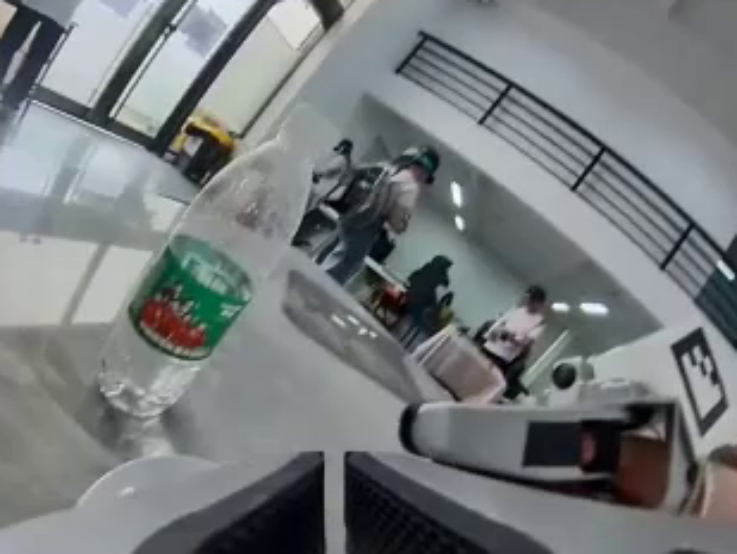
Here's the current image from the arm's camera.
For the green label at <189, 297>, the width is 0.059 m.
The green label at <189, 297> has a depth from the camera of 0.197 m.
